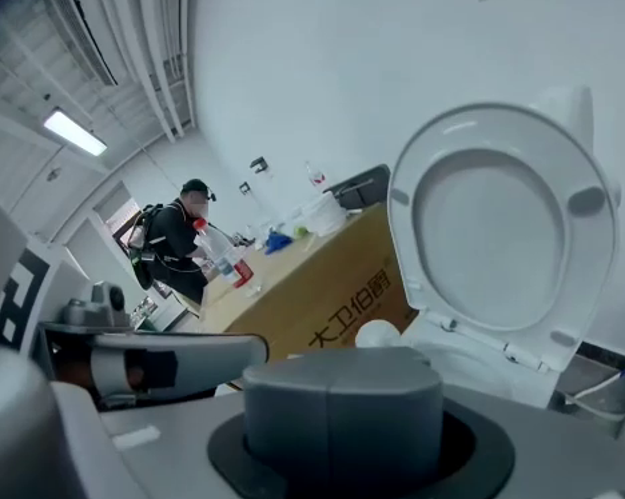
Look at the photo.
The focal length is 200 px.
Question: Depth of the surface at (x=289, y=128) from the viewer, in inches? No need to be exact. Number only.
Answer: 42

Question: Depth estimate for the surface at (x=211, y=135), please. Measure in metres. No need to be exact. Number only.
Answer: 2.78

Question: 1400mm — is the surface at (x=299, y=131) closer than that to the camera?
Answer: Yes

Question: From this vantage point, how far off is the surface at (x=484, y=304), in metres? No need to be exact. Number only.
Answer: 0.26

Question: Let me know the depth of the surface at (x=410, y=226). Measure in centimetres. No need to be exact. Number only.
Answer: 33

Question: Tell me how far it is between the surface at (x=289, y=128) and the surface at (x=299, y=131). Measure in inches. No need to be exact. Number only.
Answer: 4

